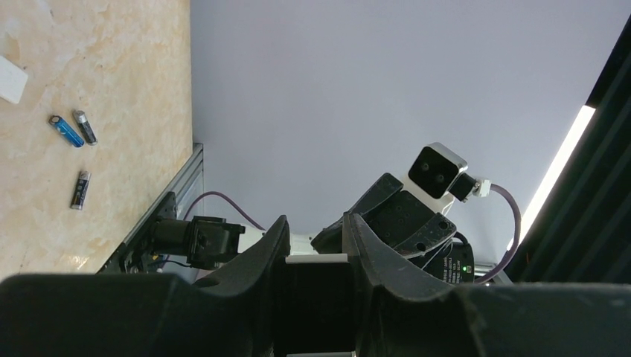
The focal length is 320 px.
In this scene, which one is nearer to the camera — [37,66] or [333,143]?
[37,66]

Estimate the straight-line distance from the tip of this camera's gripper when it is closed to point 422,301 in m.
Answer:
0.11

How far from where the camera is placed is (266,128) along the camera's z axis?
800 mm

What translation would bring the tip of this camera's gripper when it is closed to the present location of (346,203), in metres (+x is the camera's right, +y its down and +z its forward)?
(0.072, 0.050, 0.754)

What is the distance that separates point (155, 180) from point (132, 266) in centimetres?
15.1

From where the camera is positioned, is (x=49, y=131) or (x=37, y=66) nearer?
(x=37, y=66)

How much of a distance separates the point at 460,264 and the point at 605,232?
7.097ft

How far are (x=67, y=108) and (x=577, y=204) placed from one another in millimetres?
2620

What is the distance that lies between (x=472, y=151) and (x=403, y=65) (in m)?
0.30

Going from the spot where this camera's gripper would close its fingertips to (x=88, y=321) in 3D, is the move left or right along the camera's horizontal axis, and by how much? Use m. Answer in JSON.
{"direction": "left", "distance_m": 0.022}

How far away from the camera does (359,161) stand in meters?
0.85

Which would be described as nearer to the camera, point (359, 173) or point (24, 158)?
point (24, 158)

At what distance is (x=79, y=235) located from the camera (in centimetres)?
36.6

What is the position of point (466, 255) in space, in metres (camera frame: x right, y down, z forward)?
(0.155, 0.082, 0.341)

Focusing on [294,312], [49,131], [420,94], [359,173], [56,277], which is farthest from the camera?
[359,173]

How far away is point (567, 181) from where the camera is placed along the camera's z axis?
2147 millimetres

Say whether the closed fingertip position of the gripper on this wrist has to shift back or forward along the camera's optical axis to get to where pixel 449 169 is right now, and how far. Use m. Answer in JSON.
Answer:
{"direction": "forward", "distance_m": 0.152}

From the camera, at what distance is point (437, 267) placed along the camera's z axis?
0.33 metres

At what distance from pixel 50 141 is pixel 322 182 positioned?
63.0 centimetres

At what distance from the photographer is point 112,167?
41.9 cm

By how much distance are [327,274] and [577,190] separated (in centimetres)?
255.7

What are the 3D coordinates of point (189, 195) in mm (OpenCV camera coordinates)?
(-312, 41, 761)

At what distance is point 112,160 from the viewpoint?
0.42 m

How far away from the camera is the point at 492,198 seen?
91.8 centimetres

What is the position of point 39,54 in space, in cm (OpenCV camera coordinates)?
(-24.6, -10.8, 27.8)

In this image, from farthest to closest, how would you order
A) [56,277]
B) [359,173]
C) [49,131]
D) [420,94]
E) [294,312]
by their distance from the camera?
[359,173] > [420,94] > [49,131] > [294,312] > [56,277]

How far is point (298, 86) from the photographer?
0.75 meters
